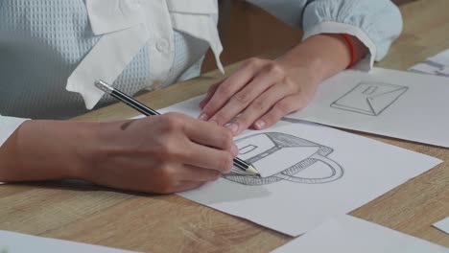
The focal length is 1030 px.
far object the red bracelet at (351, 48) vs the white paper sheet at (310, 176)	the red bracelet
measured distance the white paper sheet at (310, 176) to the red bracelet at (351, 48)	33.0 centimeters
